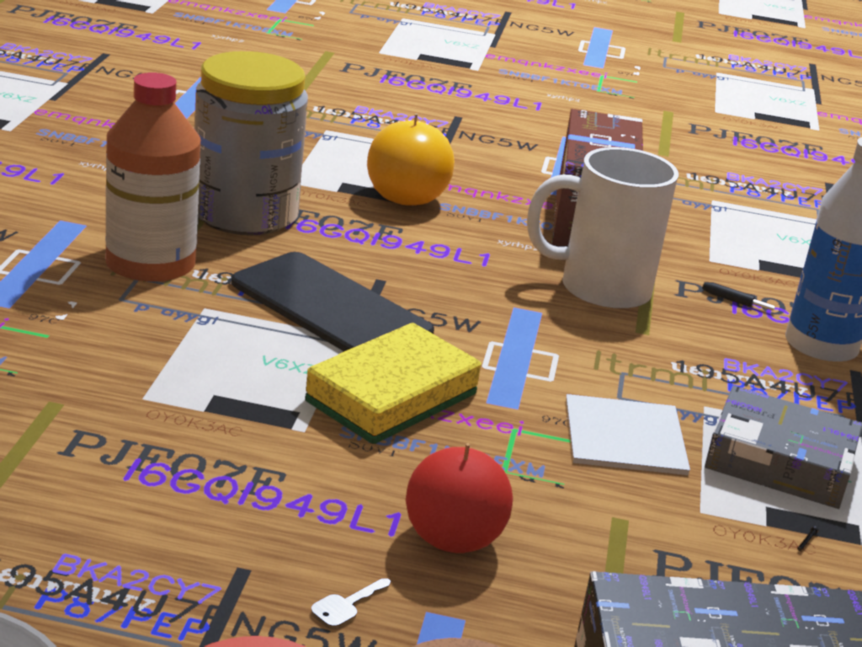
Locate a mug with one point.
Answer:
(612, 225)

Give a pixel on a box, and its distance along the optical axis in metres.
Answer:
(784, 446), 0.939 metres

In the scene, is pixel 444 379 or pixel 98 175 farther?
pixel 98 175

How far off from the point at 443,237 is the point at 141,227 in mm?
262

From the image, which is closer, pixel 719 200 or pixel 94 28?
pixel 719 200

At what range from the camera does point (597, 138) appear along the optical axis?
1.229m

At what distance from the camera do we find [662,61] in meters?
1.666

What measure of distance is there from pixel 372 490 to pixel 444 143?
42.1 cm

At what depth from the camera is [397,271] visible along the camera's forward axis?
114.6 centimetres

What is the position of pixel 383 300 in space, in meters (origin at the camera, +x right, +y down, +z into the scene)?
(-0.035, -0.017, 1.086)

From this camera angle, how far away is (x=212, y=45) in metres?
1.539

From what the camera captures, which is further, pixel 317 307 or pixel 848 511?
pixel 317 307

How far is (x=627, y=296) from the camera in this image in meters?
1.133

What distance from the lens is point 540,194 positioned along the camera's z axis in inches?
44.18

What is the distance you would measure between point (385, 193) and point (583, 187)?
19.3 cm

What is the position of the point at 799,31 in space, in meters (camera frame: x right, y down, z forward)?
(0.459, -0.363, 1.828)

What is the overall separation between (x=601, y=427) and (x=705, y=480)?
77 millimetres

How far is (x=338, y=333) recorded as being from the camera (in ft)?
3.401

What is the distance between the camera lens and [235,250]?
1.145 m
